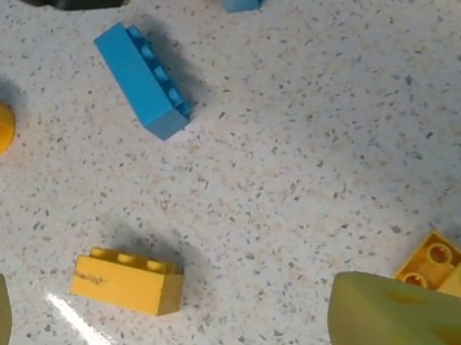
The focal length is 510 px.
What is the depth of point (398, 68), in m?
0.258
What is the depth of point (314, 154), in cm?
26.0
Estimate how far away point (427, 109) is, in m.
0.248
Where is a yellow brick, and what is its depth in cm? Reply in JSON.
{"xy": [127, 280], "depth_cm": 24.4}
